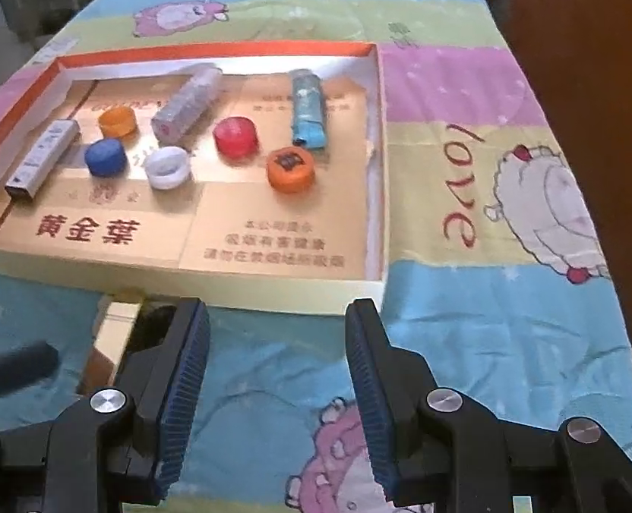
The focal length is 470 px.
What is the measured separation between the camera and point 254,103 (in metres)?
0.34

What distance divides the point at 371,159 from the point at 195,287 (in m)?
0.14

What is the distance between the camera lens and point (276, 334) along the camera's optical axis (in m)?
0.23

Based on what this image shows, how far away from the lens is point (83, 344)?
0.22 meters

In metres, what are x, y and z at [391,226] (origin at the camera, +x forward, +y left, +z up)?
(0.270, -0.044, 0.017)

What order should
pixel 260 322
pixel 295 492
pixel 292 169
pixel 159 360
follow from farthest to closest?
pixel 292 169
pixel 260 322
pixel 295 492
pixel 159 360

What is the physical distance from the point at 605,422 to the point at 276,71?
1.124 feet

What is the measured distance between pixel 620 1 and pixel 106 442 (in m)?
0.74

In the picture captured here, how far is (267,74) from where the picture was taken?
1.204ft

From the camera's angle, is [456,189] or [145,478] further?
[456,189]

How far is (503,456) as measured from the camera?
69 millimetres

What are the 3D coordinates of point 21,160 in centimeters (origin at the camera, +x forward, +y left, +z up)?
(31.7, 23.5, 7.1)

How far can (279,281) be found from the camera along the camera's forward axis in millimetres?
212

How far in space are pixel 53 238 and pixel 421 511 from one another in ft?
0.85

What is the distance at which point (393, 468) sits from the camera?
7.5cm

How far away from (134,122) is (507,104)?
296 millimetres

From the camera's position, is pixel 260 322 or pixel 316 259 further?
pixel 316 259

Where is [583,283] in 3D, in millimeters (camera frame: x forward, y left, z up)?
(239, -153, -20)

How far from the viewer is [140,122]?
33.6cm

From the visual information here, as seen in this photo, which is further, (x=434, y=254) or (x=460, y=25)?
(x=460, y=25)

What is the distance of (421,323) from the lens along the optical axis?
0.23 meters

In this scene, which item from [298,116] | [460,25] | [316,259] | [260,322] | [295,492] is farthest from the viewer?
[460,25]

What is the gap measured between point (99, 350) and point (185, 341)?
0.13 m
